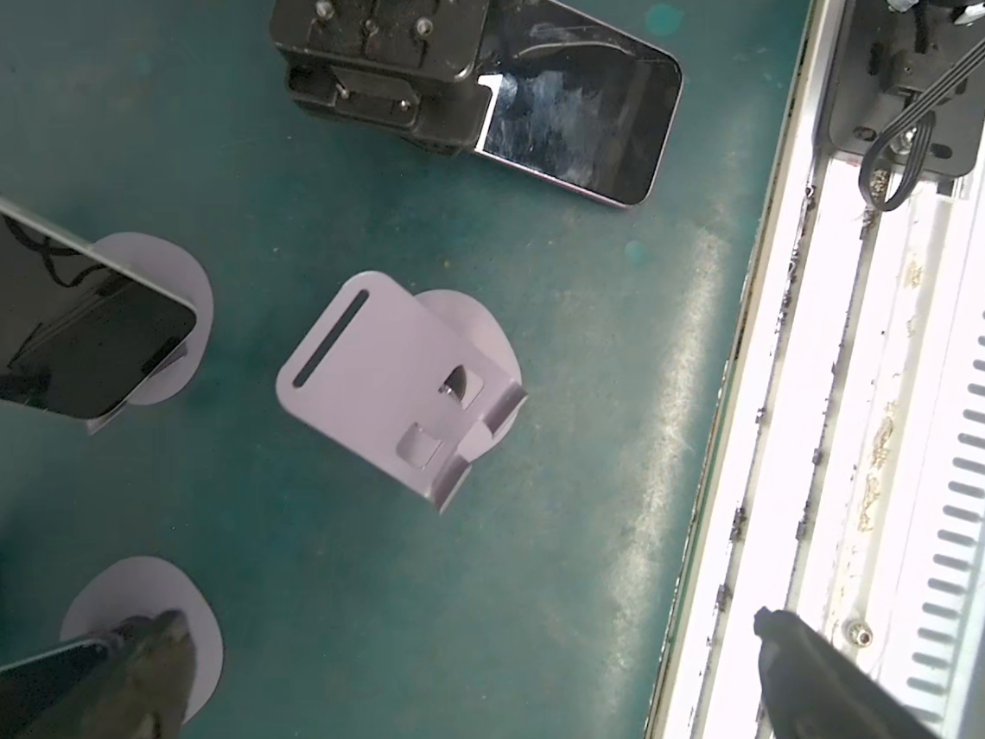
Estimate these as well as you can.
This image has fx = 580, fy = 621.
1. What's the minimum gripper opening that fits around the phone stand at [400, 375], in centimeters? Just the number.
8.2
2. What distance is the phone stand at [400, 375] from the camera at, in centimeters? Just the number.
21.5
